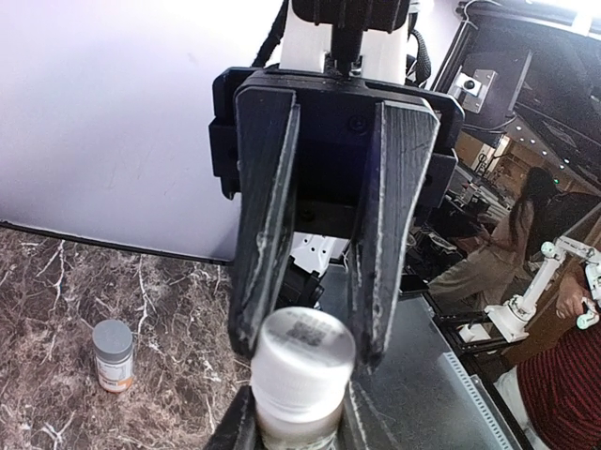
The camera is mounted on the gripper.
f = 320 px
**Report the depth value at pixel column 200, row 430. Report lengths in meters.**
0.373 metres

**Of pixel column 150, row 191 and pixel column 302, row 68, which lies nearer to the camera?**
pixel column 302, row 68

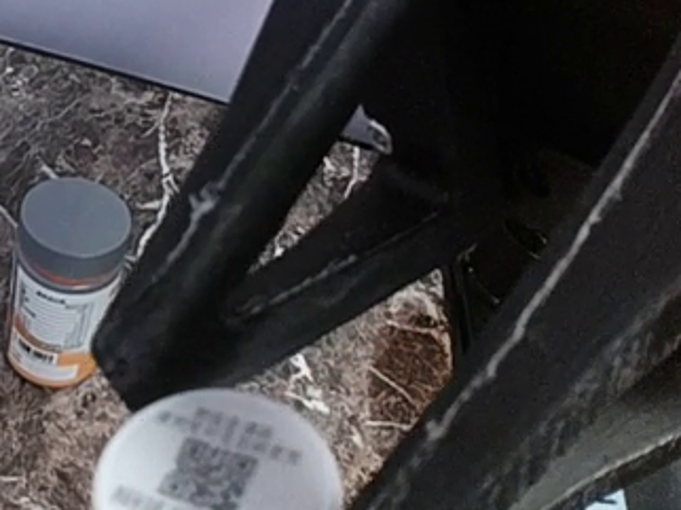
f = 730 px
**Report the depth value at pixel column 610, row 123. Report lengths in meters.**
0.103 metres

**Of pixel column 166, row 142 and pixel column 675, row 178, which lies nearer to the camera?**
pixel column 675, row 178

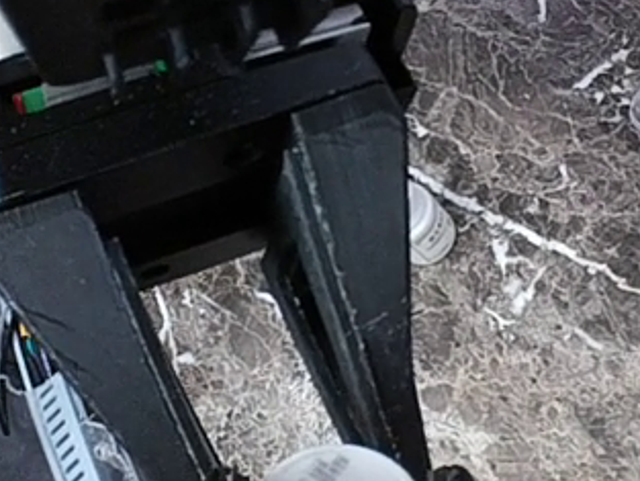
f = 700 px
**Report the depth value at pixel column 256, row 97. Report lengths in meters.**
0.112 metres

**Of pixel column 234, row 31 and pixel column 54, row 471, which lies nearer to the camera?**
pixel column 234, row 31

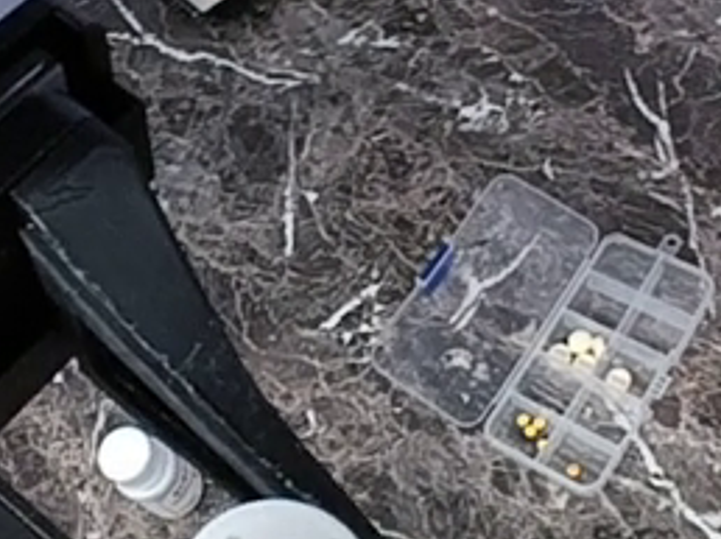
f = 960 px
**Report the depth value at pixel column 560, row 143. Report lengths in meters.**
0.544 metres

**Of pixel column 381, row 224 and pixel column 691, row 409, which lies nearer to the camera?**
pixel column 691, row 409

